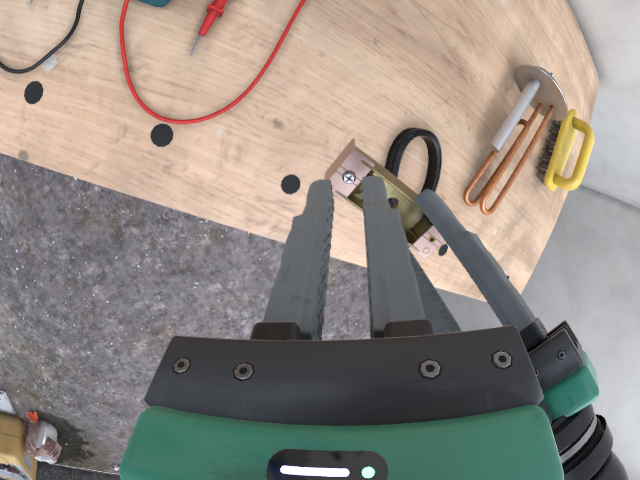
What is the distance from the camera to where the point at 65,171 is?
18.8cm

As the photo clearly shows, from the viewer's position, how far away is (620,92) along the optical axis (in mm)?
463

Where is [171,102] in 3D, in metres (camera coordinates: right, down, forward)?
(-0.114, -0.106, 0.208)

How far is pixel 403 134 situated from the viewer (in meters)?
0.30

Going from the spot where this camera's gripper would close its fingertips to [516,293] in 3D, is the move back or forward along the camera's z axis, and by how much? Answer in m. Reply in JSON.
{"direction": "back", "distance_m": 0.025}

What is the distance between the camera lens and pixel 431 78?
0.30 m

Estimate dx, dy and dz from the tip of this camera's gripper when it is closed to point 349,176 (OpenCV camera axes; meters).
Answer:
(0.002, -0.011, 0.013)

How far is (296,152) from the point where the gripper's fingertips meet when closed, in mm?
121

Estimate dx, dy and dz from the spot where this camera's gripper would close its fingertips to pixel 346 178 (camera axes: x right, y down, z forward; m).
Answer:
(0.001, -0.010, 0.014)

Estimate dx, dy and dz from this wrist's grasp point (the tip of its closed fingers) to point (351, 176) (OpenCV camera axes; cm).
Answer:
(0.4, -1.1, 1.4)

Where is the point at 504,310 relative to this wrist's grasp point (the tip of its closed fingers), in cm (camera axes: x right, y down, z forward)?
(7.8, 6.1, -2.8)

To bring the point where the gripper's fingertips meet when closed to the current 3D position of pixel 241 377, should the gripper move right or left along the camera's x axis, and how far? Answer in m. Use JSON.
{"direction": "left", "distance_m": 0.030}

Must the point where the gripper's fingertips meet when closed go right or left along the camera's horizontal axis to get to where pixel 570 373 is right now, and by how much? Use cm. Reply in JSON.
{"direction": "right", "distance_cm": 9.7}

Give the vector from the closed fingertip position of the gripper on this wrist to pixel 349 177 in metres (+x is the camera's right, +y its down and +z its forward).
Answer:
(0.002, -0.011, 0.015)

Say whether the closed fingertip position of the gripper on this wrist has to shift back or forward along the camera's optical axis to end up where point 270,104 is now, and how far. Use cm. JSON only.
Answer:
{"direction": "forward", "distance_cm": 7.7}

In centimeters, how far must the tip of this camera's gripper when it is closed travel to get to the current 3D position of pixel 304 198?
12.8

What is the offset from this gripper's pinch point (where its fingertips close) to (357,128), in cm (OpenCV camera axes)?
(2.1, -8.0, 11.9)
